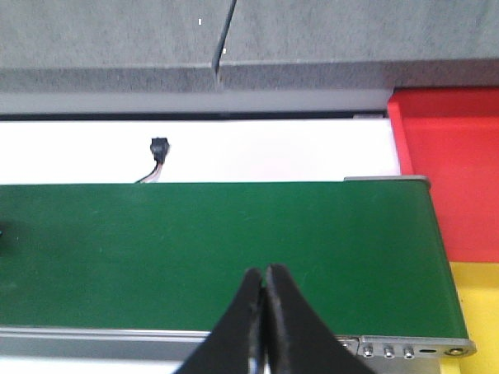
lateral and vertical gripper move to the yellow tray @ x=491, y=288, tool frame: right by 20.6 cm, then down by 14.7 cm
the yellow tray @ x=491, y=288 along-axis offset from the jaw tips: 22.2 cm
